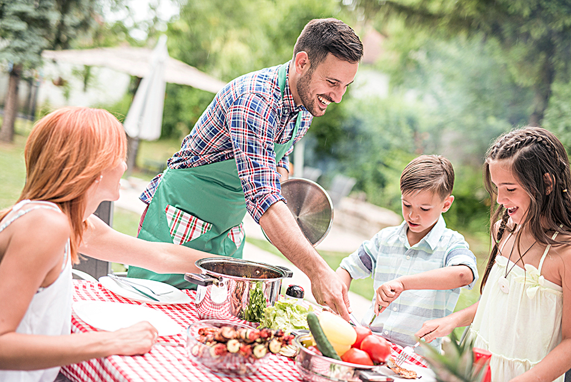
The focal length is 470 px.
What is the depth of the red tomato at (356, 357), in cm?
124.1
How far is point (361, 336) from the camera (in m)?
1.317
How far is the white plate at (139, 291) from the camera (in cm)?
181.6
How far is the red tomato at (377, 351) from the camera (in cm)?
127.1
